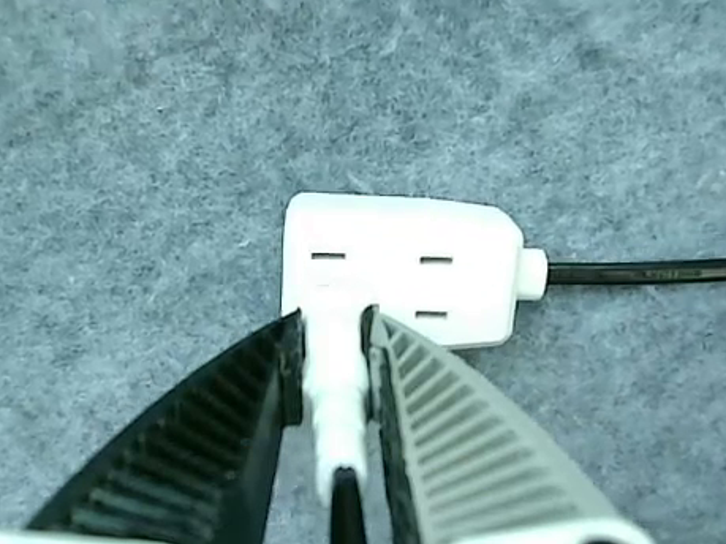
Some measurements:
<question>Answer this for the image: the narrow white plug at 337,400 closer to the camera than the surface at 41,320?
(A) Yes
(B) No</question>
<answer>A</answer>
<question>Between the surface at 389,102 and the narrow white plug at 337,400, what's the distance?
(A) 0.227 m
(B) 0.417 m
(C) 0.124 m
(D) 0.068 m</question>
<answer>D</answer>
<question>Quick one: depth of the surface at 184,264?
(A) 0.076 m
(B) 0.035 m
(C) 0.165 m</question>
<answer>C</answer>
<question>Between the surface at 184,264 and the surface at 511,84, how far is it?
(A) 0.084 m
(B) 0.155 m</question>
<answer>A</answer>
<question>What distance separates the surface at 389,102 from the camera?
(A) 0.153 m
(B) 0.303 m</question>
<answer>A</answer>
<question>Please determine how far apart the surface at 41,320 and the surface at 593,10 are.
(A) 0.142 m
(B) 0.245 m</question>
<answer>A</answer>
